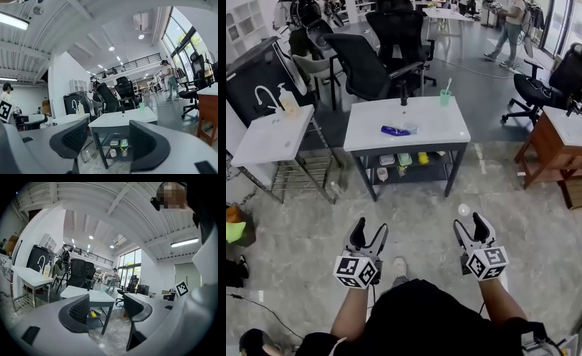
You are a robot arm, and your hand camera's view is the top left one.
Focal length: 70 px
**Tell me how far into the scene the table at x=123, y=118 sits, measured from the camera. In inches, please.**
27.1 inches

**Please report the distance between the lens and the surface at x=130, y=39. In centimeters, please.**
507.3 centimeters

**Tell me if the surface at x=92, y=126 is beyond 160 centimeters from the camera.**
No

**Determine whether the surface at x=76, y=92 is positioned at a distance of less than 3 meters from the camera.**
Yes

